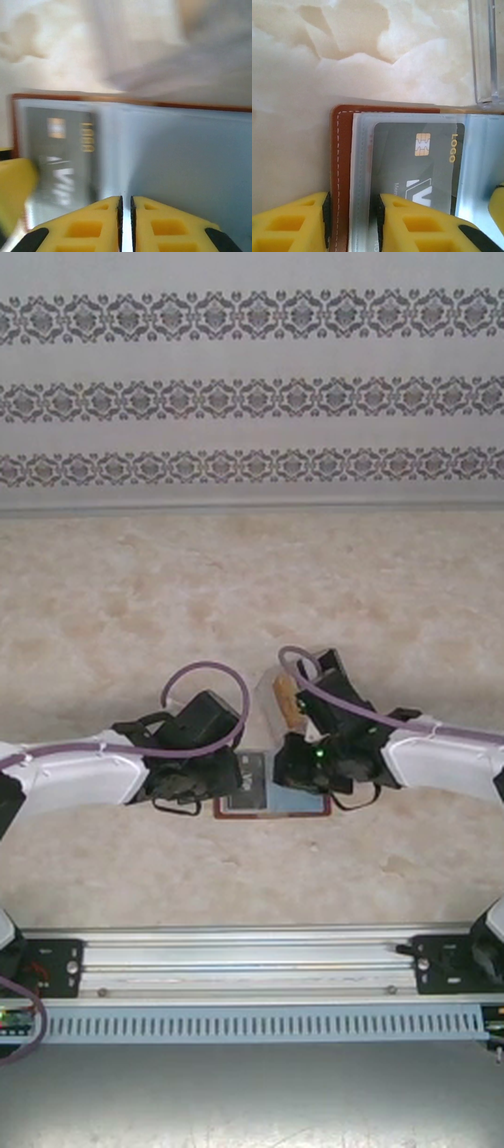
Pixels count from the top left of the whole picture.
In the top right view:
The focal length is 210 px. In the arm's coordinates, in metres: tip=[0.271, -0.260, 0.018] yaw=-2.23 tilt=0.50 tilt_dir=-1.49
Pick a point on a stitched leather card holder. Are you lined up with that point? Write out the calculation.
Stitched leather card holder: at (341, 158)
Spot straight below the gripper: (354, 203)
Offset right in the picture ≈ -0.007 m
Offset up in the picture ≈ 0.021 m
Picture right, in the arm's axes = (cos(yaw), sin(yaw)) = (cos(-2.23), sin(-2.23)) = (-0.612, -0.790)
Picture up, in the arm's axes = (-sin(yaw), cos(yaw)) = (0.790, -0.612)
Move = offset right × picture right + offset up × picture up = -0.007 × (-0.612, -0.790) + 0.021 × (0.790, -0.612) = (0.021, -0.007) m
Goal = tip + move = (0.271, -0.260) + (0.021, -0.007) = (0.292, -0.267) m
Length of the move = √(0.021² + (-0.007)²) = 0.022 m
Lined up (within 0.02 m)? 0.022 ≥ 0.02, so no
